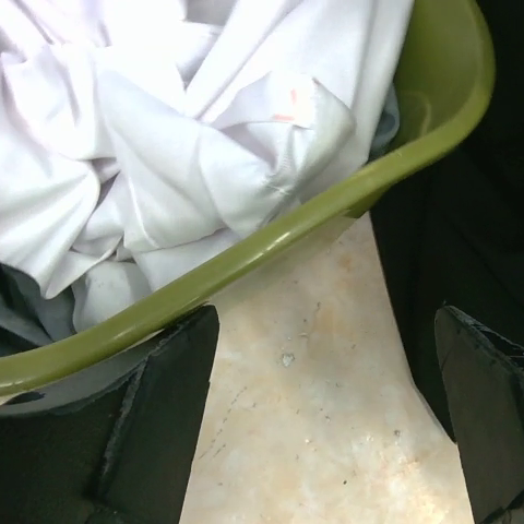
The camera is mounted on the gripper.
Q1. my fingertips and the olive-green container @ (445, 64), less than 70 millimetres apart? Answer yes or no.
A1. No.

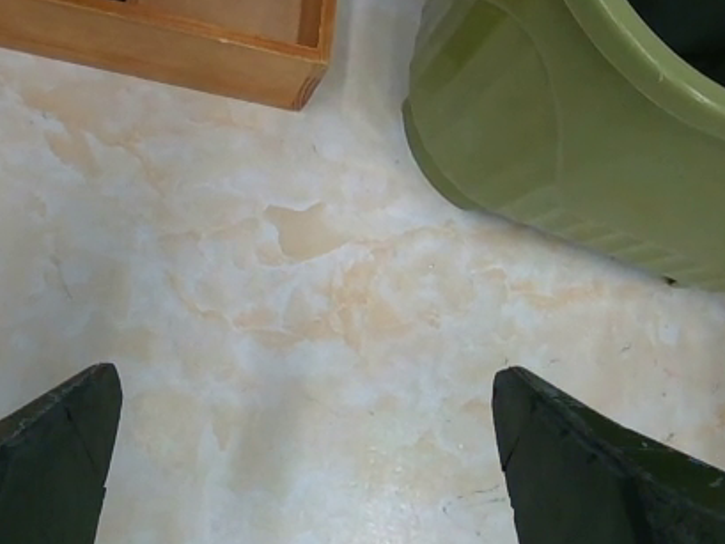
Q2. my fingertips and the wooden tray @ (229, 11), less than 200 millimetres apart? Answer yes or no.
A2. No.

